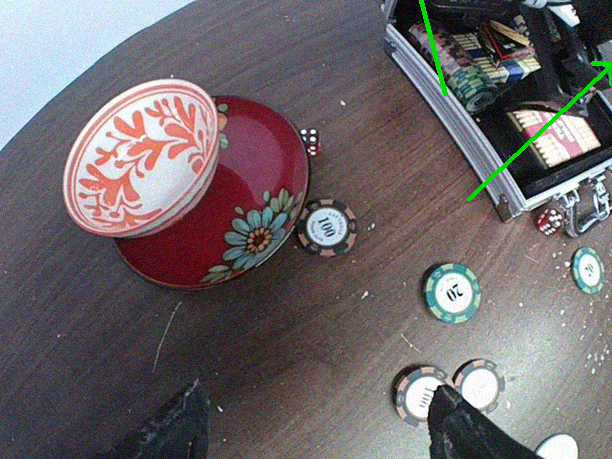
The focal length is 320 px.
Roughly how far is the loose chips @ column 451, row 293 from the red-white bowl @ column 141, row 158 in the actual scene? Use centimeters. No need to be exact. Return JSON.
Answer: {"estimate_cm": 24}
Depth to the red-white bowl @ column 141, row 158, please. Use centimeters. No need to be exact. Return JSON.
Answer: {"estimate_cm": 22}
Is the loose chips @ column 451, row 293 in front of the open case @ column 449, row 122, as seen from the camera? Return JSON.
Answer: {"estimate": true}
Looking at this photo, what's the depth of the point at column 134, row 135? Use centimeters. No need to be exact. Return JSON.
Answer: {"estimate_cm": 21}
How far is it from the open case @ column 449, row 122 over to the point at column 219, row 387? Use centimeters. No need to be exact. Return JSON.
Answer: {"estimate_cm": 26}
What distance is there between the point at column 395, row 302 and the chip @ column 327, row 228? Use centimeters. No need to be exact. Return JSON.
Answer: {"estimate_cm": 7}
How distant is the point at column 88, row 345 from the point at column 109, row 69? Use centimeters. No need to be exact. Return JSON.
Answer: {"estimate_cm": 31}
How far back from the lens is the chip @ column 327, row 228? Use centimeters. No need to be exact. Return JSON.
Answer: {"estimate_cm": 21}
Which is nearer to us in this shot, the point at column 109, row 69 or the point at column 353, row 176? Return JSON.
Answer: {"estimate": "point at column 353, row 176"}
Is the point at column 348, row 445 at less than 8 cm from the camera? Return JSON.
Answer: {"estimate": false}
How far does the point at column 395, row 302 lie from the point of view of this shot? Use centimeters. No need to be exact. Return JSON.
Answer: {"estimate_cm": 20}
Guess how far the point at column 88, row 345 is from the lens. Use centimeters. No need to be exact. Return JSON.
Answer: {"estimate_cm": 20}
